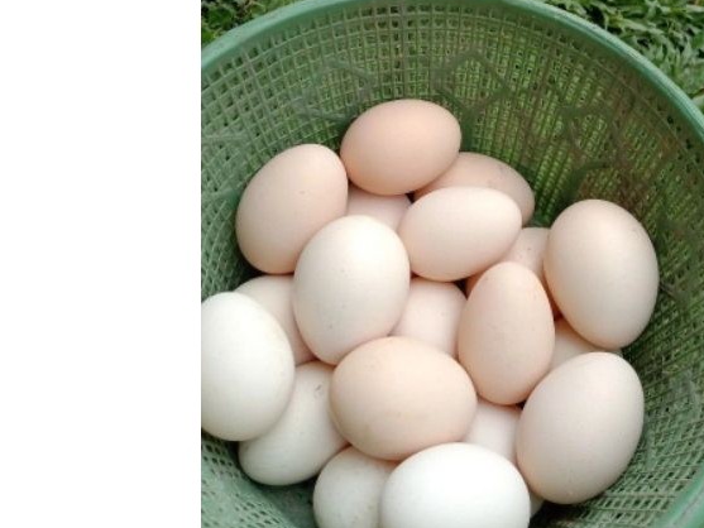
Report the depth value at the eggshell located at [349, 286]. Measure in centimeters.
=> 49.8 cm.
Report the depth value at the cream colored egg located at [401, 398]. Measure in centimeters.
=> 48.1 cm.
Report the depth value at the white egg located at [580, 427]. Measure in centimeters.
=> 47.9 cm.
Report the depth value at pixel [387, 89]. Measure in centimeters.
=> 57.5 cm.
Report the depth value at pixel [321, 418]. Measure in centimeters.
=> 50.4 cm.
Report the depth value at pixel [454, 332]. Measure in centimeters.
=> 52.5 cm.
